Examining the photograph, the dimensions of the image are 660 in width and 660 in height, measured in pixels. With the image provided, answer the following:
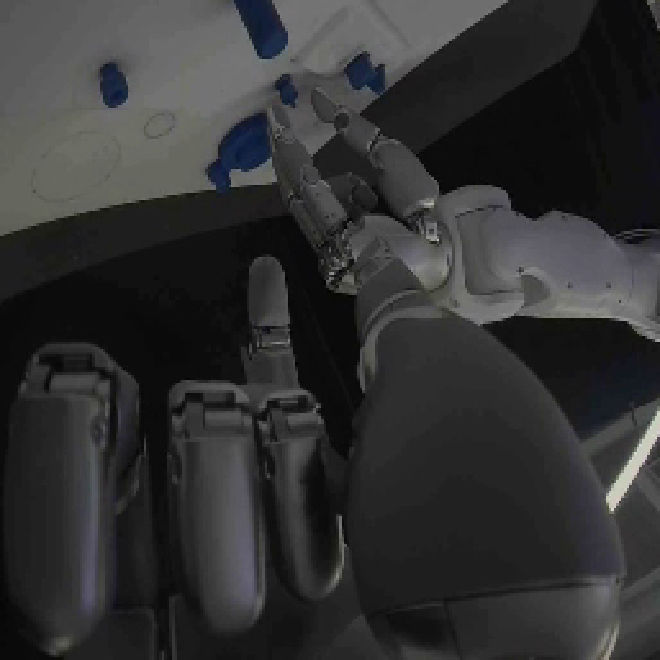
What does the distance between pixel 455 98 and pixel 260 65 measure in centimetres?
40.3

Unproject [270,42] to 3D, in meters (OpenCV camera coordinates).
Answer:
(-0.027, -0.102, 0.132)

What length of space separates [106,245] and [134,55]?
21.9 cm

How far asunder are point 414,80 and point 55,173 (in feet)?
1.230

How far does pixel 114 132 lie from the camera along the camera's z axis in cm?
18.3

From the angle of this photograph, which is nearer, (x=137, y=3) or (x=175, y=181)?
(x=137, y=3)

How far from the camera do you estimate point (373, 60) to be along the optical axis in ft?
0.904

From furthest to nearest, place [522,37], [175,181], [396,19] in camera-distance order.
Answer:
[522,37] > [175,181] > [396,19]

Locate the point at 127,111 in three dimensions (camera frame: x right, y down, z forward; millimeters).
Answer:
(-122, -106, 173)

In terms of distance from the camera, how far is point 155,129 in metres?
0.208

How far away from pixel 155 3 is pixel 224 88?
99 mm

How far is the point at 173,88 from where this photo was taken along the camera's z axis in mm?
179

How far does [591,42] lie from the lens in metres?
0.871

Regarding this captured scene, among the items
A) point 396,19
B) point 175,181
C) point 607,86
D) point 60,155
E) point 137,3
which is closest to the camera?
point 137,3

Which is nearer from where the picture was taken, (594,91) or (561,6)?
(561,6)

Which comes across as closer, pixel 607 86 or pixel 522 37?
pixel 522 37

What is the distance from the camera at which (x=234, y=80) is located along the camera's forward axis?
21.1 cm

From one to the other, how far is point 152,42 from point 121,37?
18 mm

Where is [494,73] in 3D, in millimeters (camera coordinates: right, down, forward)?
(254, -328, 453)

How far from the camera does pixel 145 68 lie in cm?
14.7

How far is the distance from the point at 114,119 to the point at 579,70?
140.1 cm

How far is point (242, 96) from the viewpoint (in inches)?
9.23

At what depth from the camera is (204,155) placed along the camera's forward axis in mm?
277
